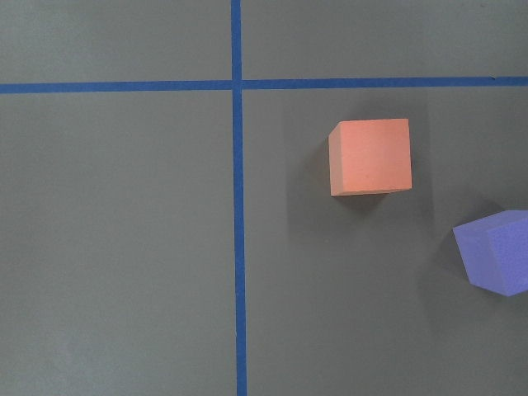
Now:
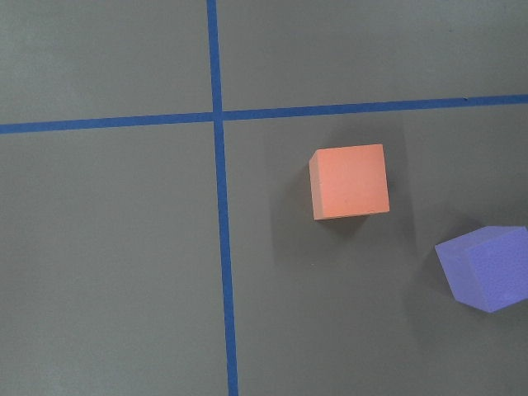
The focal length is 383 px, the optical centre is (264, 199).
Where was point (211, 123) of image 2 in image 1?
[230, 91]
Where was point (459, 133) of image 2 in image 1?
[484, 113]
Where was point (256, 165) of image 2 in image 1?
[274, 137]
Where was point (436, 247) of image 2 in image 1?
[454, 229]
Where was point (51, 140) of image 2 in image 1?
[65, 102]
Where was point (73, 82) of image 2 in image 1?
[89, 43]
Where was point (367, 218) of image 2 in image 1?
[385, 196]
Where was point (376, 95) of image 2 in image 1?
[401, 70]
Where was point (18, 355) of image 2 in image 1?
[27, 319]
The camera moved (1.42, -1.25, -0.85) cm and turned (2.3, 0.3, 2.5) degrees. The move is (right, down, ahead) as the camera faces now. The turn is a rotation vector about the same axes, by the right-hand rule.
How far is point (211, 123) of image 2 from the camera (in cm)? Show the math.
Match in image 1: (230, 91)
Lens distortion: small
Corrected for the turn = (230, 91) rotated by (-2.3, -0.3, -2.5) degrees = (224, 109)
Shift in y = 109 - 123 = -14 px
Pixels from centre = 109 - 199 = -90 px
Depth = (focal length * move down - pixels from centre * move ahead) / shift = (383 * (-1.25) - (-90) * (-0.85)) / (-14) = (-478.75 - 76.5) / (-14) = -555.25 / (-14) = 39.7 cm
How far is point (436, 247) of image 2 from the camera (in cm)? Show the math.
Match in image 1: (454, 229)
Lens distortion: small
Corrected for the turn = (454, 229) rotated by (-2.3, -0.3, -2.5) degrees = (454, 236)
Shift in x = 454 - 436 = 18 px
Pixels from centre = 454 - 264 = 190 px
Depth = (focal length * move right - pixels from centre * move ahead) / shift = (383 * 1.42 - 190 * (-0.85)) / 18 = (543.86 - (-161.5)) / 18 = 705.36 / 18 = 39.2 cm
